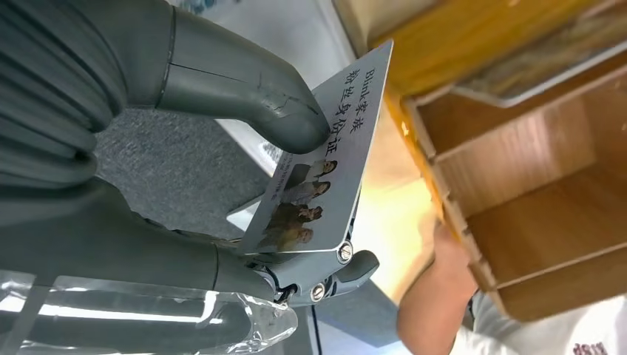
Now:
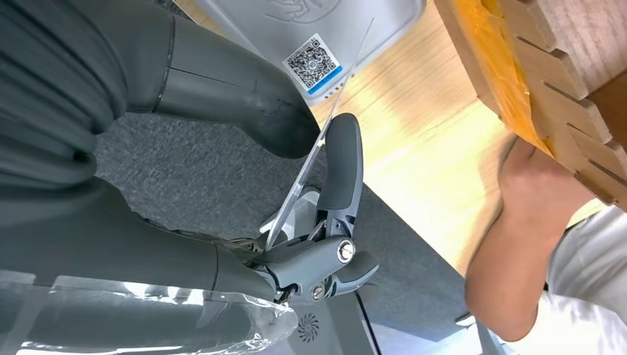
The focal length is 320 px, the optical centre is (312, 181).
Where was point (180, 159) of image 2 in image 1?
[160, 137]
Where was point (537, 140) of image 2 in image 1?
[451, 230]
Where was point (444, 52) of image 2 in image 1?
[398, 140]
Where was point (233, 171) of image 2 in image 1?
[211, 158]
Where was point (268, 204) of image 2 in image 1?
[239, 194]
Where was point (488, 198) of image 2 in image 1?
[424, 248]
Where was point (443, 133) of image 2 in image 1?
[391, 197]
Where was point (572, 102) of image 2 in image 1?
[461, 228]
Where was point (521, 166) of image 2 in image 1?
[450, 233]
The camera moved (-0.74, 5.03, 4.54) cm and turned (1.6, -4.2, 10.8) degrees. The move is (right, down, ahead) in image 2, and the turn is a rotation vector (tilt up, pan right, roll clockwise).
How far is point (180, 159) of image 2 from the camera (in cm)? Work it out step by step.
Match in image 1: (160, 137)
Lens distortion: small
Corrected for the turn = (160, 137) rotated by (-1.6, 4.2, -10.8) degrees = (184, 173)
Disparity in y = 173 - 159 = 14 px
Pixels from centre = 173 - 181 = -8 px
Depth = (focal length * move down - pixels from centre * move ahead) / disparity = (320 * 5.03 - (-8) * 4.54) / 14 = (1609.6 - (-36.32)) / 14 = 1645.92 / 14 = 117.6 cm
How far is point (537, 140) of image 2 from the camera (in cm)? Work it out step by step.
Match in image 1: (451, 230)
Lens distortion: small
Corrected for the turn = (451, 230) rotated by (-1.6, 4.2, -10.8) degrees = (488, 211)
Disparity in y = 211 - 140 = 71 px
Pixels from centre = 211 - 181 = 30 px
Depth = (focal length * move down - pixels from centre * move ahead) / disparity = (320 * 5.03 - 30 * 4.54) / 71 = (1609.6 - 136.2) / 71 = 1473.4 / 71 = 20.8 cm
